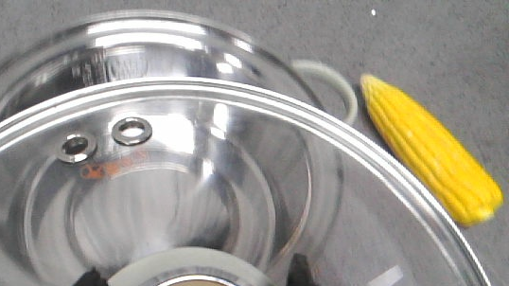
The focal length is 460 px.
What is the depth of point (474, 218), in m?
0.40
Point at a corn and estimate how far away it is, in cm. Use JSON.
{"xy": [421, 142], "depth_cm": 42.4}
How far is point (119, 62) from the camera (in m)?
0.34
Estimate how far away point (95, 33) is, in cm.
32.6
